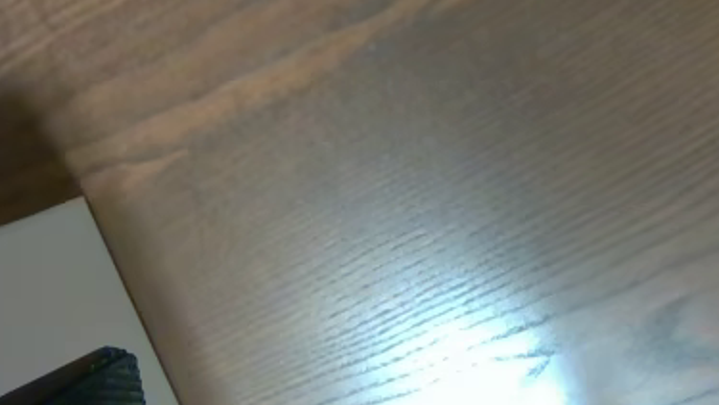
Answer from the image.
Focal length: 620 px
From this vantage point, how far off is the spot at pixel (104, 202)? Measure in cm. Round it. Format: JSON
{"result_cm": 34}
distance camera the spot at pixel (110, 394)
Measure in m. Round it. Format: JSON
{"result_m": 0.10}
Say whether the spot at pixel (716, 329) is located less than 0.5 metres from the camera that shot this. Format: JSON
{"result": true}
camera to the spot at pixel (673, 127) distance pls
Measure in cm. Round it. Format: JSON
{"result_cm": 28}
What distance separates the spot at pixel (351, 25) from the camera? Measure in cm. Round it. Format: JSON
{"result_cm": 29}
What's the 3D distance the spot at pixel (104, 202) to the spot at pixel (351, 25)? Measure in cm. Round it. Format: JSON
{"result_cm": 16}
